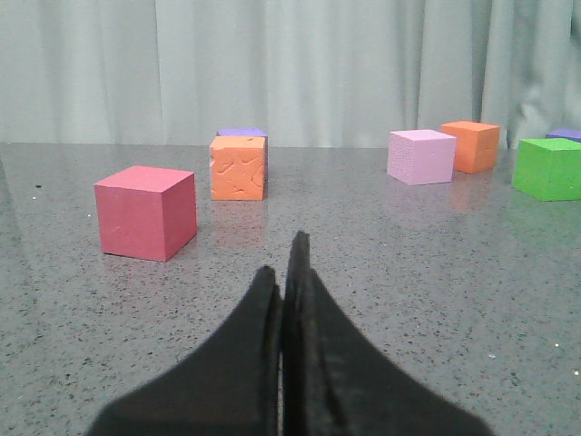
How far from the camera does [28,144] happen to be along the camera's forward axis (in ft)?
2.543

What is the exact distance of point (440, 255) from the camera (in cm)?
38.3

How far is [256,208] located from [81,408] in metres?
0.290

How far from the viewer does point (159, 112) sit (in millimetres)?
769

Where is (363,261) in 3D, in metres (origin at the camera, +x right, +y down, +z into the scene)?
(0.060, 0.053, 0.371)

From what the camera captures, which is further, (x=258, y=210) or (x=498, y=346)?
(x=258, y=210)

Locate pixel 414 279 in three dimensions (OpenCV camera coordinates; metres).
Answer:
(0.095, 0.063, 0.344)

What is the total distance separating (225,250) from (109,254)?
0.318 feet

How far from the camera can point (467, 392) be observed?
233 mm

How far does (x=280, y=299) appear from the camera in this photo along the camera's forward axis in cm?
11.9

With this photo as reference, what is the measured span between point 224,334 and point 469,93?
765 millimetres

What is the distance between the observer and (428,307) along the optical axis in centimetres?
30.8

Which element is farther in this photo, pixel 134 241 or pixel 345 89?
pixel 345 89

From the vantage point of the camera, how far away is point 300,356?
0.278 ft

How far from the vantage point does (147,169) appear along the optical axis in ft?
1.318

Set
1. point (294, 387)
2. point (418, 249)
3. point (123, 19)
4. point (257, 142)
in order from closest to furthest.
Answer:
point (294, 387)
point (418, 249)
point (257, 142)
point (123, 19)

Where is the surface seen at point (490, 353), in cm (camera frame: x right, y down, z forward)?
(11.7, 9.1, 26.3)

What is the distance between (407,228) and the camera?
43.9 cm

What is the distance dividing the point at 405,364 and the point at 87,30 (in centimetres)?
72.3

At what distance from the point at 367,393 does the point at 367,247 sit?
33.6 centimetres

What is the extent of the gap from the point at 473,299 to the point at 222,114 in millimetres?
561

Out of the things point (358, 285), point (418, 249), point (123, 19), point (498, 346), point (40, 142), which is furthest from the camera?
point (40, 142)

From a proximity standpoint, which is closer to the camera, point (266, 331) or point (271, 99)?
point (266, 331)
